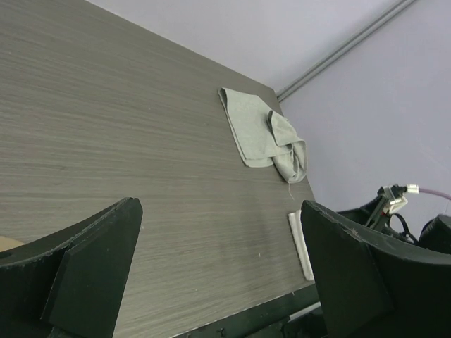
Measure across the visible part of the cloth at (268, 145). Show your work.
Real span ≈ 36.7 cm
Edge pixels: (224, 88), (297, 182)
Apparent span = √((297 - 224)² + (182 - 88)²) = 119 px
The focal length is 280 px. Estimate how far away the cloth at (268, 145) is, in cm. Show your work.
Depth = focal length · real span / apparent span = 280 · 36.7 / 119 = 86.4 cm
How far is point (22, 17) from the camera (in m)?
0.486
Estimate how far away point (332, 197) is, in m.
0.928
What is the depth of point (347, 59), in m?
0.934
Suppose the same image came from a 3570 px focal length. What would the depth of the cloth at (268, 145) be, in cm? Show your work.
Depth = focal length · real span / apparent span = 3570 · 36.7 / 119 = 1101.0 cm
